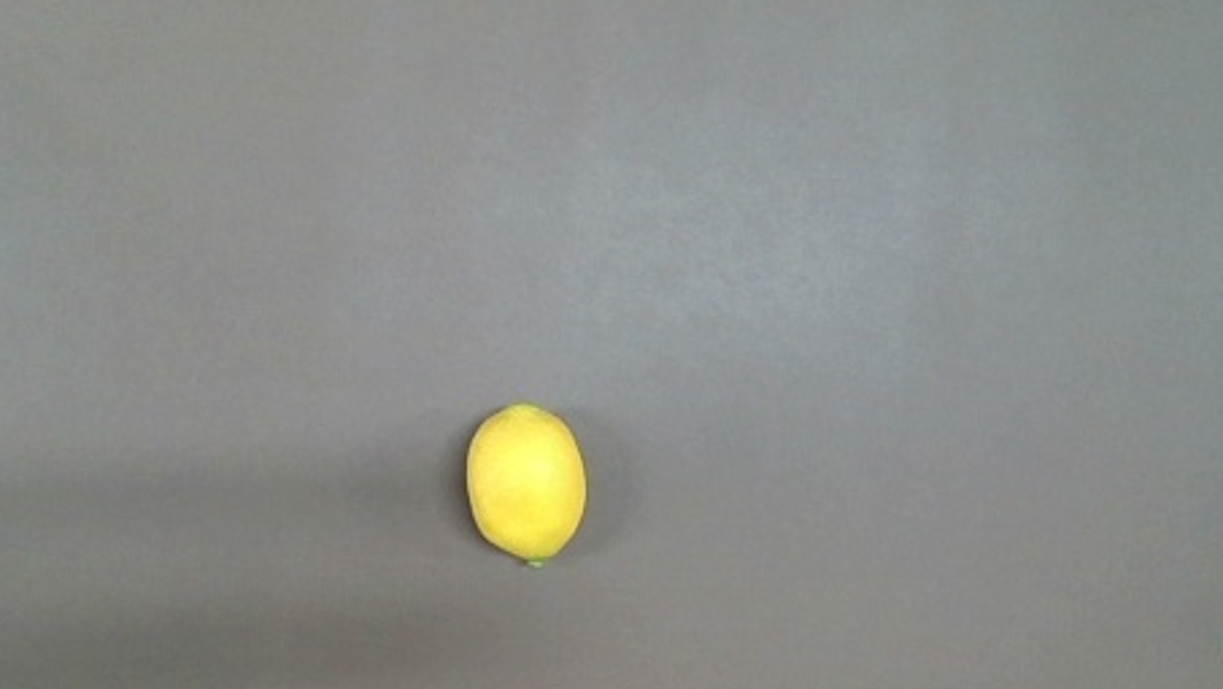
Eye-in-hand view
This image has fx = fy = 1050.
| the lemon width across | 60 mm |
